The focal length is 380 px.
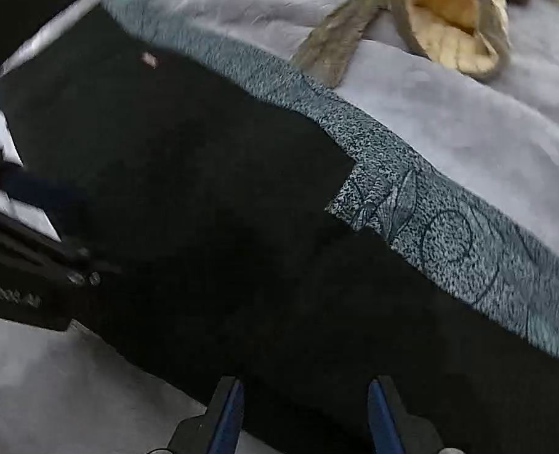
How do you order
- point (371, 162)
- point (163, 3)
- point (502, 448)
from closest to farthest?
point (502, 448), point (371, 162), point (163, 3)

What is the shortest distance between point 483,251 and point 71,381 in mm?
252

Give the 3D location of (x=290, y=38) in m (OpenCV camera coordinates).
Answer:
(0.007, -0.165, 0.303)

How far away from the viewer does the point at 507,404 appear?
0.15 meters

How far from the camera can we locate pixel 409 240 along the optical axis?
0.669 feet

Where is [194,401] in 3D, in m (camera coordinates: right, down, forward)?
(-0.045, 0.087, 0.176)

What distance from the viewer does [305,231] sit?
0.685ft

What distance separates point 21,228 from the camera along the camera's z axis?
0.12 meters

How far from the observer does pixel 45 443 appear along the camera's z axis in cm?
15.7

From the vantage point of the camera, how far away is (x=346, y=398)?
15.8cm

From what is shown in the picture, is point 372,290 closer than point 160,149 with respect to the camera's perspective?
Yes

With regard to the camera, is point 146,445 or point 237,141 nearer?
point 146,445

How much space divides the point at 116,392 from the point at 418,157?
23.3 cm

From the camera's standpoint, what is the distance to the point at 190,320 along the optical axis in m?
0.19

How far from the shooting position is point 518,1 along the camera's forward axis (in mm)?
424

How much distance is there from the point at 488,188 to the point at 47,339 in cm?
30.2

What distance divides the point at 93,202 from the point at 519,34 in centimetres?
47.4

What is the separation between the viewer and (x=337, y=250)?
201 millimetres

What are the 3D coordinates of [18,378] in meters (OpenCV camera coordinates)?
(-0.167, 0.085, 0.183)

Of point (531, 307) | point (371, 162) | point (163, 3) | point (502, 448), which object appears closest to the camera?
point (502, 448)

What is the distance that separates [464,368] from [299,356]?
0.273 feet

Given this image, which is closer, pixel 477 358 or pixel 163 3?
pixel 477 358

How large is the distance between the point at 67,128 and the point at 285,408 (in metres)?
0.25
